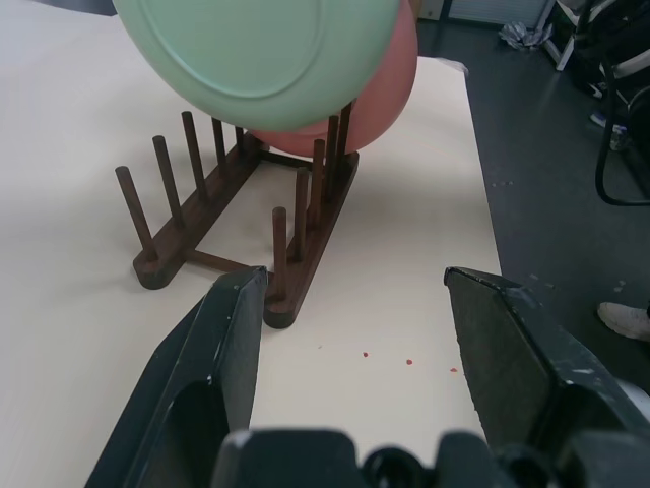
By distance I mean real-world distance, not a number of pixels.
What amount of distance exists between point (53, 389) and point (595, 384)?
251mm

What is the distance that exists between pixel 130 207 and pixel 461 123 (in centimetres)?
37.3

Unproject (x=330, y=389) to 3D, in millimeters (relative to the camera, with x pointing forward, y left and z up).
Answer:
(229, -3, -83)

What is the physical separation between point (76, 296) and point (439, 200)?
292 millimetres

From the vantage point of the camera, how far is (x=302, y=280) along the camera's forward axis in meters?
0.27

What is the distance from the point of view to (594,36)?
0.29 m

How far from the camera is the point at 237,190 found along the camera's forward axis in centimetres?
34.7

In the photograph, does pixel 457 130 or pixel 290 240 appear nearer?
pixel 290 240

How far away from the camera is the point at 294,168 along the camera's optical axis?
0.38 m

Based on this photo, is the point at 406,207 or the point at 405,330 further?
the point at 406,207

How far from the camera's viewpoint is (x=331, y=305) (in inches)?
10.66

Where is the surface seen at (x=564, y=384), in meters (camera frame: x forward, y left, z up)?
(0.064, -0.039, -0.023)

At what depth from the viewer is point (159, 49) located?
0.726ft

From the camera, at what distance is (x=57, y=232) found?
0.967 feet

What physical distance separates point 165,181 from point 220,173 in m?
0.08

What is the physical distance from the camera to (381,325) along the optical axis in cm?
26.2

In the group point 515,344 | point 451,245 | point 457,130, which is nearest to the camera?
point 515,344

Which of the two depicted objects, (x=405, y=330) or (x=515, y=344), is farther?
(x=405, y=330)

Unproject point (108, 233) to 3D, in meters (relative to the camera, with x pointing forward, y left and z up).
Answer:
(0.299, 0.163, 0.009)

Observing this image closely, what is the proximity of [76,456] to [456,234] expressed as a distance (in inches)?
11.42

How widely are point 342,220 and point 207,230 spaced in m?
0.11

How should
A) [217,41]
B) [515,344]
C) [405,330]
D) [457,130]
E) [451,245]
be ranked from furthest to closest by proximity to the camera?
1. [457,130]
2. [451,245]
3. [405,330]
4. [217,41]
5. [515,344]

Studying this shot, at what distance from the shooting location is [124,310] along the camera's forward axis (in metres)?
0.25
